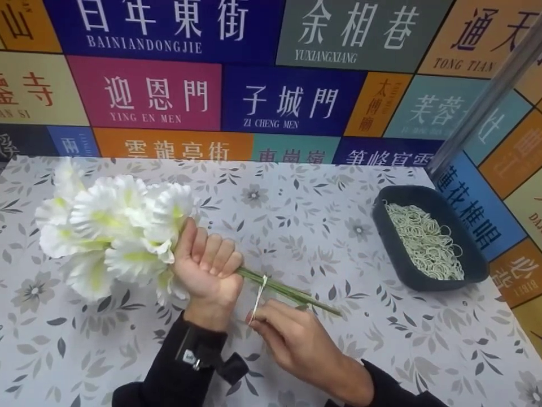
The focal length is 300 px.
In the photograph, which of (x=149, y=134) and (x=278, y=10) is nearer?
(x=278, y=10)

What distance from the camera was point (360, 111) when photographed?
72.2 centimetres

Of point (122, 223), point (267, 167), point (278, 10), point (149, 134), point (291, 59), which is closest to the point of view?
point (122, 223)

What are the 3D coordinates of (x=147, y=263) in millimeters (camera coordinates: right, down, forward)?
(-157, 76, 363)

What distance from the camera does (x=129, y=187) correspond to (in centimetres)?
39.1

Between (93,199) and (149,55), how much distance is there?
37.2 centimetres

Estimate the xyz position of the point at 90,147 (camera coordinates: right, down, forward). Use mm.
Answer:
(-443, -138, 695)

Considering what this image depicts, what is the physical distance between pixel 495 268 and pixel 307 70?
597mm

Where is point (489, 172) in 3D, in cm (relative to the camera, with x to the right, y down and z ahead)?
(49.1, -6.9, 72.4)

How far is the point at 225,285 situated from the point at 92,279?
17.7 centimetres

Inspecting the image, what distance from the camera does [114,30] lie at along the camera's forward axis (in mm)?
519

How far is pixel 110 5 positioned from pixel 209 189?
0.392m

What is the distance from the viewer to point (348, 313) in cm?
56.4

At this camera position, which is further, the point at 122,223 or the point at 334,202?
the point at 334,202

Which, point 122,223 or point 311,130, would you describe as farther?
point 311,130

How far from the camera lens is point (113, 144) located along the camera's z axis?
69.9cm

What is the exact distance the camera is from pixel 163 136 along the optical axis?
70.4 centimetres

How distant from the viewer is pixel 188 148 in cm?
73.8

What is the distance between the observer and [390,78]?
0.669m

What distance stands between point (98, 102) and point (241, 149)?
13.35 inches

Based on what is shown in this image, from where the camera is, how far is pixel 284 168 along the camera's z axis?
2.587 feet

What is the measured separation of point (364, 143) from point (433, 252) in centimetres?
31.1

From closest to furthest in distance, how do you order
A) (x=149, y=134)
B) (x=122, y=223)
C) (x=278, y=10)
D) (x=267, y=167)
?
(x=122, y=223)
(x=278, y=10)
(x=149, y=134)
(x=267, y=167)
